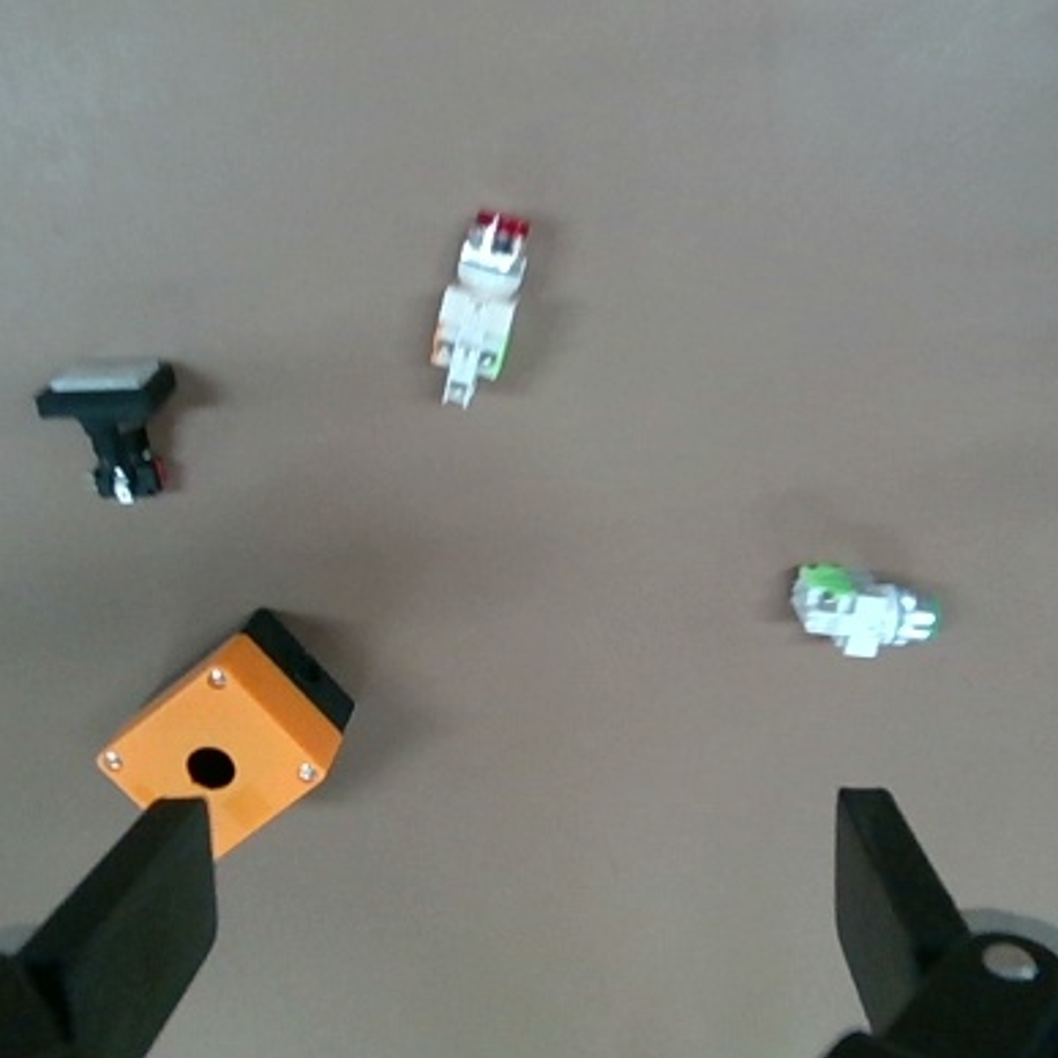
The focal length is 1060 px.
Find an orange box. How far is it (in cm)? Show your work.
Position in the image: (227, 740)
Edges: (178, 680), (288, 805)
Span in the image = √((288 - 178)² + (805 - 680)²) = 167 px
Physical span ≈ 7.4 cm
Depth = focal length × physical span / span in the image = 1060 × 7.4 / 167 = 47.0 cm
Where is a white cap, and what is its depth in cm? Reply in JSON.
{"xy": [113, 421], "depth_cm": 46.1}
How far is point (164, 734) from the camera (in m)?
0.46
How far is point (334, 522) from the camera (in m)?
0.51
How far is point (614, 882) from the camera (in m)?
0.56
